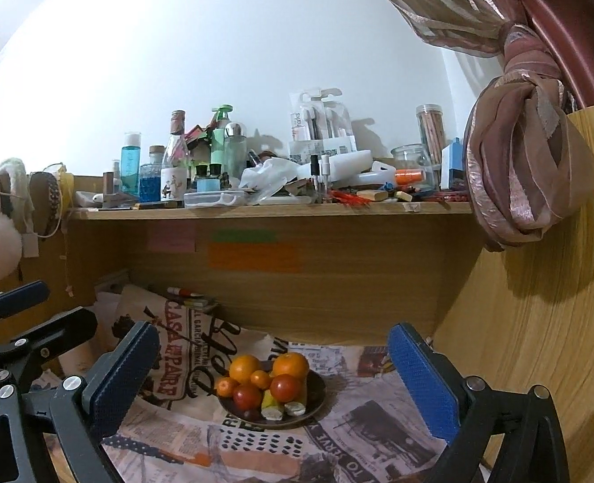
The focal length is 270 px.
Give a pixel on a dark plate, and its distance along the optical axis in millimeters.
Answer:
(317, 398), 417 millimeters

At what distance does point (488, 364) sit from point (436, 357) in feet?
1.053

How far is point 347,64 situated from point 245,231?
0.449 meters

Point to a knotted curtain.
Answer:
(519, 176)

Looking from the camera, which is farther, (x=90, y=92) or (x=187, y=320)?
(x=90, y=92)

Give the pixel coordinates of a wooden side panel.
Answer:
(547, 354)

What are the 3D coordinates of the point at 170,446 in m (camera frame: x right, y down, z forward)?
(-0.175, 0.298, 0.283)

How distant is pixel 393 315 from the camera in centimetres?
55.9

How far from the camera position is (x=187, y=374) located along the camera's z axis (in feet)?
1.588

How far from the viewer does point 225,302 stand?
2.023 ft

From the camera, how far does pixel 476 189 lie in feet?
0.602

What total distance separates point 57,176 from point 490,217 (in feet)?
2.197

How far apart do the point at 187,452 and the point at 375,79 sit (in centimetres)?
77.1

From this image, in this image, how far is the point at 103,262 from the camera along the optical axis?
55.5 cm

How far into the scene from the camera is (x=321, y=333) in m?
0.591

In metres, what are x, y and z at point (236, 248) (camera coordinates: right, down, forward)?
(-0.133, 0.016, 0.596)

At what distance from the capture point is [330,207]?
0.339 metres

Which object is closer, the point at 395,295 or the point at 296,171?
the point at 296,171

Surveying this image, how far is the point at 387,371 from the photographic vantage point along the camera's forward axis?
1.736 feet

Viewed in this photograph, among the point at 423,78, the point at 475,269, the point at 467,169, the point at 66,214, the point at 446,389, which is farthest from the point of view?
the point at 423,78
